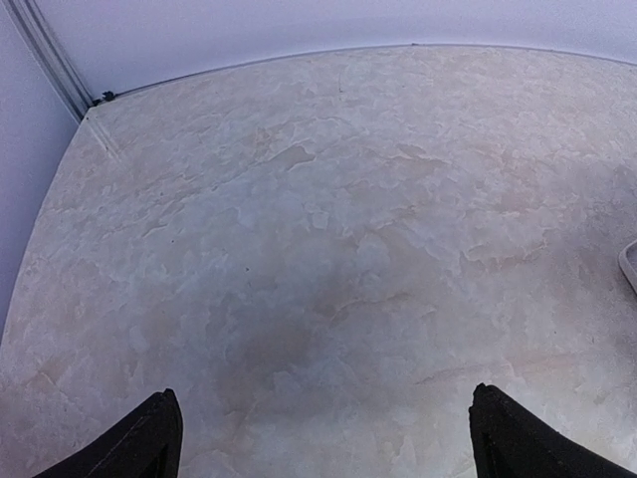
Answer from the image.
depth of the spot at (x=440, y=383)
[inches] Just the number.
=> 8
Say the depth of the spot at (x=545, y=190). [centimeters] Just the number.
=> 28
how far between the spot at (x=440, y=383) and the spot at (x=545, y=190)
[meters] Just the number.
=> 0.20
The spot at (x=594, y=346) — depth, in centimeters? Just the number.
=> 20
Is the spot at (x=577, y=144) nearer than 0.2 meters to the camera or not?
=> no
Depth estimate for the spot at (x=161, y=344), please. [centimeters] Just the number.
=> 25
